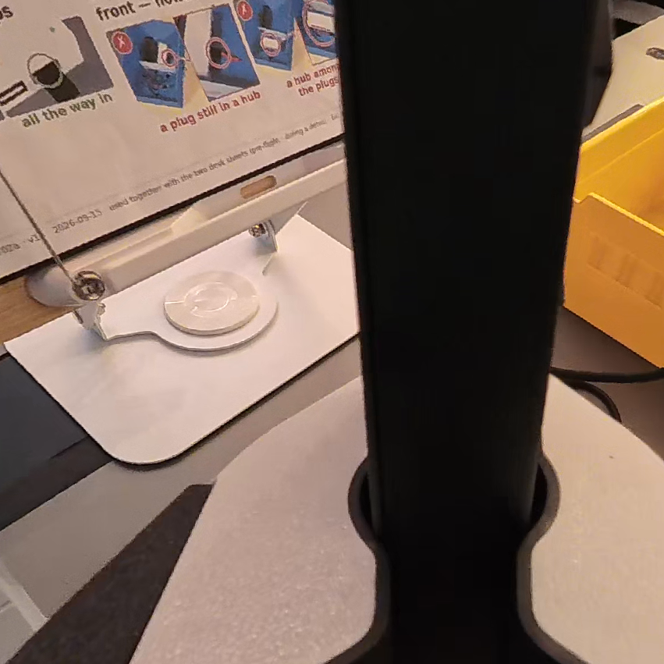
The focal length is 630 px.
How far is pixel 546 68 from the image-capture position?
51mm

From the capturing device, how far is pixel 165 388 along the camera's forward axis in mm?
416

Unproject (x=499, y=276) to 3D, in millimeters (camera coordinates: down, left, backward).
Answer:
(-5, -17, -60)

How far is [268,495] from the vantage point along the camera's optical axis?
93 millimetres

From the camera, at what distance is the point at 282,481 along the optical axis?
0.096m

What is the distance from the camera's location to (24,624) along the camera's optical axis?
250 millimetres

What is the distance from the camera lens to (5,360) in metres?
0.444

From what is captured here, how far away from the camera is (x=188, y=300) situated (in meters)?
0.462

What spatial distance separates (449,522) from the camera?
0.079 meters

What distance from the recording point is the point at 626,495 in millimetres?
84
